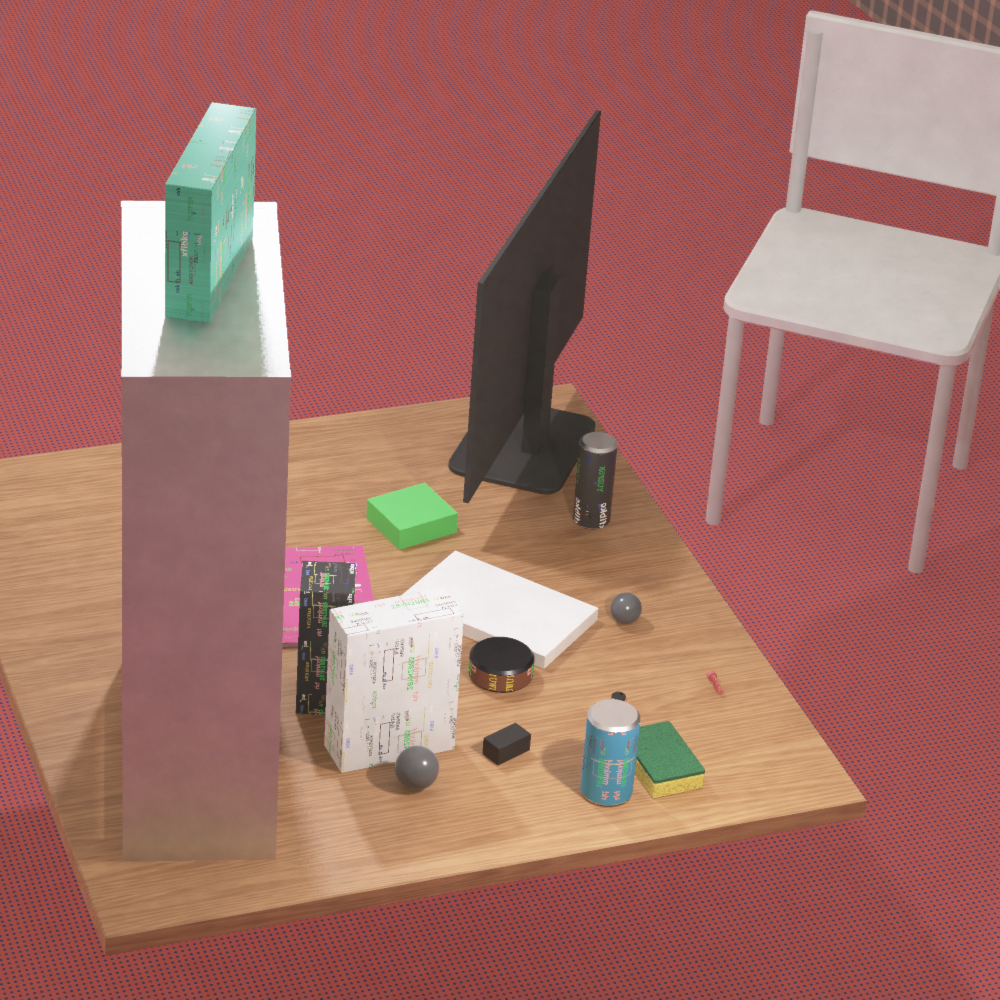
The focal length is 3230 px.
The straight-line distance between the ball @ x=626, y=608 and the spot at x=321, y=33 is 3.52 m.
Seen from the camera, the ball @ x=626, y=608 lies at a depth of 4.31 m.
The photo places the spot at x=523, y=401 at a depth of 4.62 m.
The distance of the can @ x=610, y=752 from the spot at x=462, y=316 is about 2.62 m.
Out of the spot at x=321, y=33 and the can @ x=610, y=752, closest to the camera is the can @ x=610, y=752.
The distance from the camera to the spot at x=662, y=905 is 4.98 m.
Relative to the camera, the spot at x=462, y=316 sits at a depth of 6.47 m.
